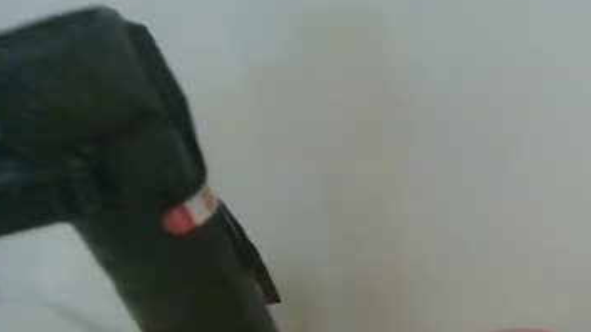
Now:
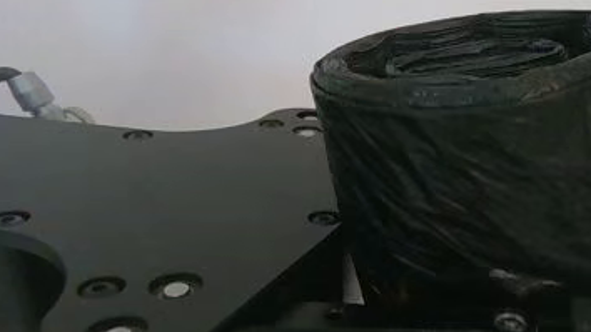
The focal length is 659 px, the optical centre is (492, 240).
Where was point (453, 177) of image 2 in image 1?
moved
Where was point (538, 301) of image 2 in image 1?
moved
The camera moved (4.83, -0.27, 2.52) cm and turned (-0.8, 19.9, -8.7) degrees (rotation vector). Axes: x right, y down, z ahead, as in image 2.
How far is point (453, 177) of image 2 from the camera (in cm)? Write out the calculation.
Match in image 1: it moved, so can't triangulate
Depth by eye ≈ 8.8 cm
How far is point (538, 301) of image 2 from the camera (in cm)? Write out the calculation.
Match in image 1: it moved, so can't triangulate
Depth by eye ≈ 9.7 cm
